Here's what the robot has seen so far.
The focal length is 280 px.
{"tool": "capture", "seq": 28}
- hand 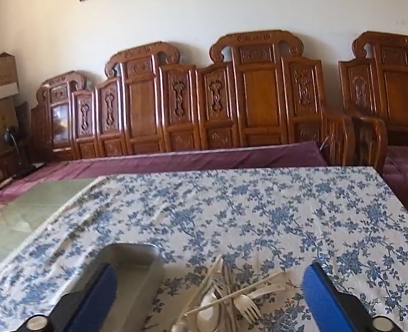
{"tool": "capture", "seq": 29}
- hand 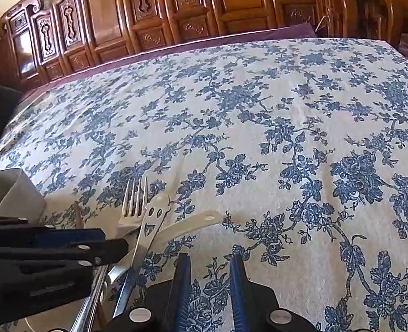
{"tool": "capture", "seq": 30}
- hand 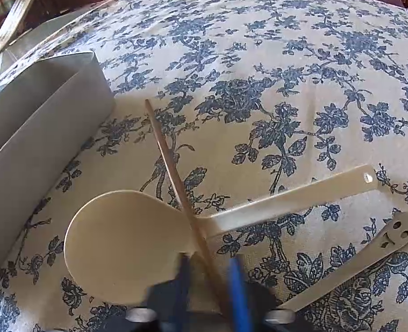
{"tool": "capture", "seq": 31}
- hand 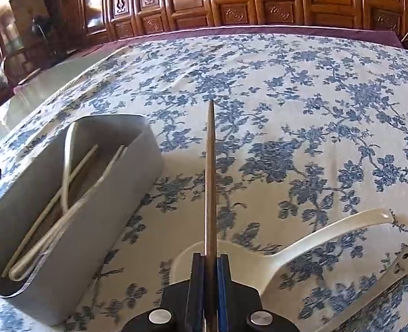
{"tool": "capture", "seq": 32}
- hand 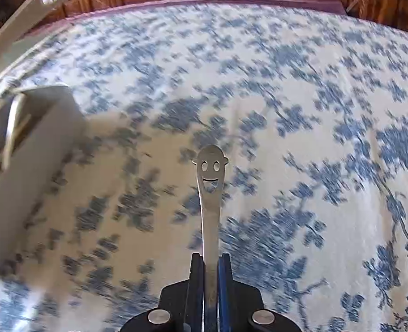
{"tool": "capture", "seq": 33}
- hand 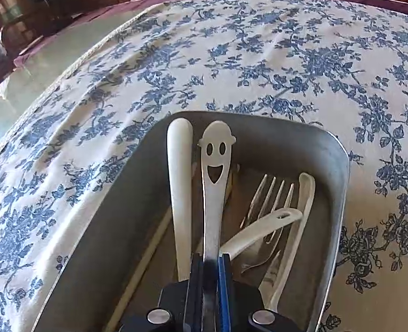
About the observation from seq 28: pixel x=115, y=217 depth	71 centimetres
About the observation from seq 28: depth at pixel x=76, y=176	147 centimetres
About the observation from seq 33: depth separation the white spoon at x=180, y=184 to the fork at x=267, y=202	4 centimetres
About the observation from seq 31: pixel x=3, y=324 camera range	17 centimetres
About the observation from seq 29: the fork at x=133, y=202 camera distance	26 centimetres
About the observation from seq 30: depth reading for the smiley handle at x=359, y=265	11 centimetres
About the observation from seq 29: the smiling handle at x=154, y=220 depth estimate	24 centimetres
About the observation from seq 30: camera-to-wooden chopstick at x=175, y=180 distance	17 centimetres
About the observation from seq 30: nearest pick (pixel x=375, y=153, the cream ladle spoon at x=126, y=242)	The cream ladle spoon at x=126, y=242
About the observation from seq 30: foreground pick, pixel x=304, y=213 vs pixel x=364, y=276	Pixel x=364, y=276
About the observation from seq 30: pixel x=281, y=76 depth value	23 centimetres
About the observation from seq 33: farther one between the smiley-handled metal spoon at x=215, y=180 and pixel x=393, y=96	Pixel x=393, y=96
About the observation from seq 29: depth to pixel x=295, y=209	21 centimetres
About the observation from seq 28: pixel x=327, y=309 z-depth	8 centimetres
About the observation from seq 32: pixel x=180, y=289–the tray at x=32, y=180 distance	20 centimetres
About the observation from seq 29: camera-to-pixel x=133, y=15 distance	123 centimetres
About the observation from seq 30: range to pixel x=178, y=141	19 centimetres
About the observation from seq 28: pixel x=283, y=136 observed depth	146 centimetres
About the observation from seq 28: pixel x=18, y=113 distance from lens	194 centimetres
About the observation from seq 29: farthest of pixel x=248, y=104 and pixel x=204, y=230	Pixel x=248, y=104
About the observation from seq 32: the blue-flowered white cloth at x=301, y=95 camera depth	30 centimetres
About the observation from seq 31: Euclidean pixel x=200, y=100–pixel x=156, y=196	18 centimetres
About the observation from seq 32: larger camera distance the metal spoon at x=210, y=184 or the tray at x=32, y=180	The tray
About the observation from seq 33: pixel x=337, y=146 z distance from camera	14 centimetres
